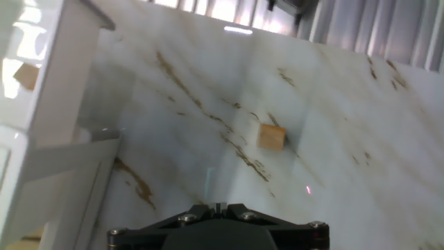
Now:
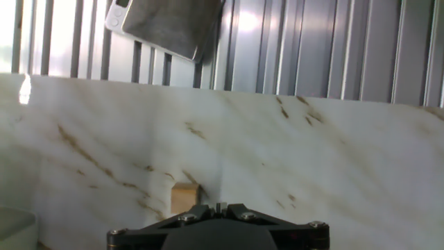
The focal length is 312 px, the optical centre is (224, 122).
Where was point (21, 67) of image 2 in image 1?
out of view
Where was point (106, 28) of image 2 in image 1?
out of view
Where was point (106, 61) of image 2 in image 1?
out of view
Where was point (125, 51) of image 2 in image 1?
out of view
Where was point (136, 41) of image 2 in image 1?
out of view
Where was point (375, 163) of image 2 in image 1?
out of view
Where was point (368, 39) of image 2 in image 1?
out of view
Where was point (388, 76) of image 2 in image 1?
out of view
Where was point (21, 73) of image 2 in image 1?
out of view
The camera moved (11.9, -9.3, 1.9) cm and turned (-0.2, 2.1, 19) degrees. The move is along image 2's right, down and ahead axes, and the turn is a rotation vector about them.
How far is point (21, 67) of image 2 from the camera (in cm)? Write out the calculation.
Same point in image 1: out of view, so can't triangulate
Depth ≈ 41.2 cm
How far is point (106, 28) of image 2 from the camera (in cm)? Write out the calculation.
Same point in image 1: out of view, so can't triangulate
Depth ≈ 40.5 cm
